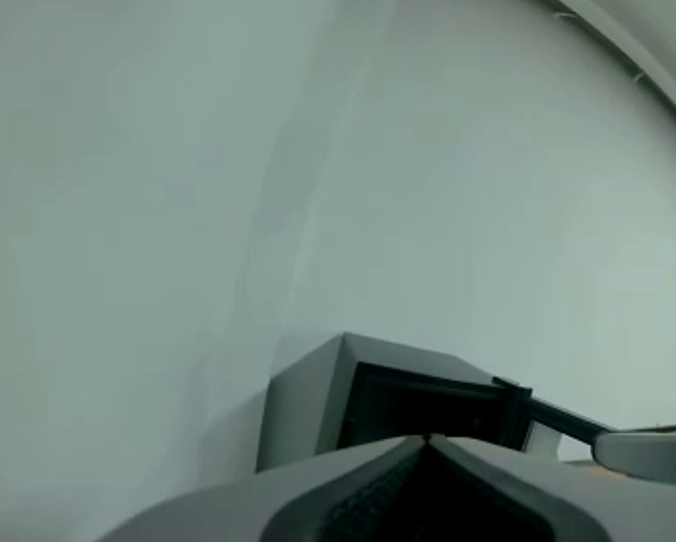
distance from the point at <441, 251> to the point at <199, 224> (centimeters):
67.0
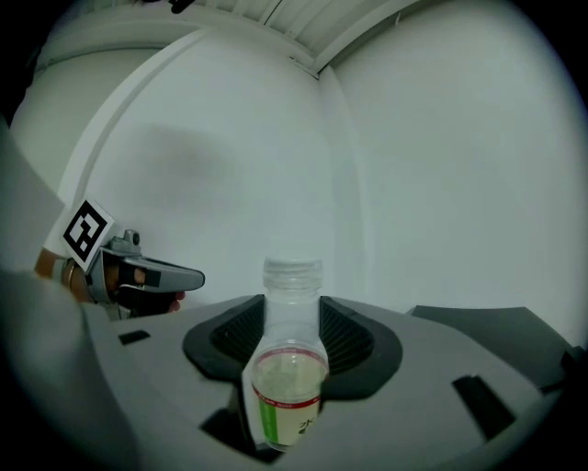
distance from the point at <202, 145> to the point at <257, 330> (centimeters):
49.7
